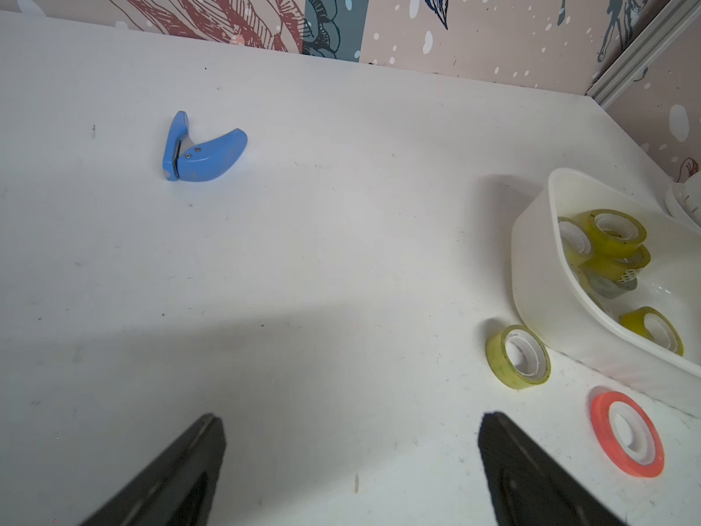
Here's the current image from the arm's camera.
**What is the red roll at (638, 457)'s position relative to the fingertips, in the tool frame?**
right: 212 mm / down: 136 mm / forward: 70 mm

**Are the gripper fingertips closer than 120 mm to the blue cutter at (197, 163)? Yes or no?**
no

